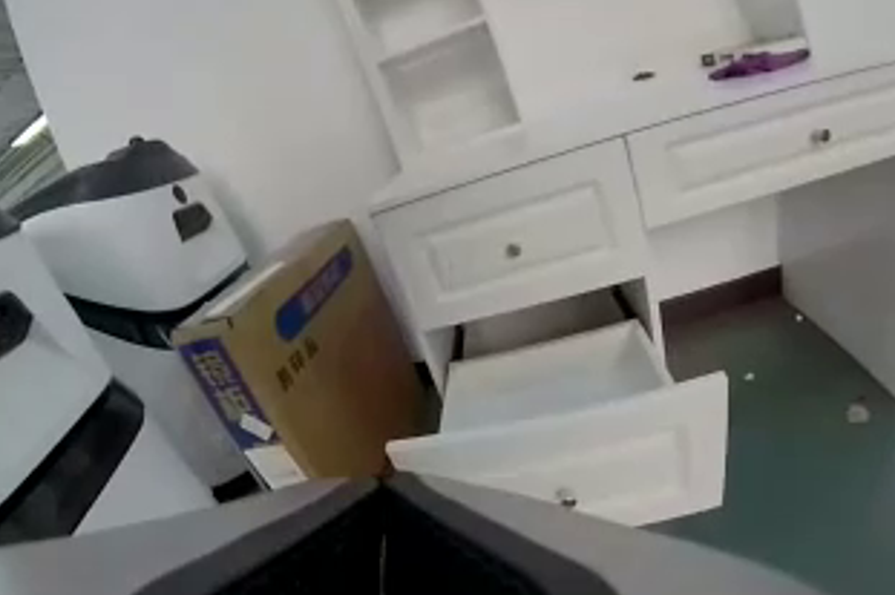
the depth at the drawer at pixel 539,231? That's 61.7 cm.
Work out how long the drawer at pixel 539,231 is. About 37.7 cm, I think.
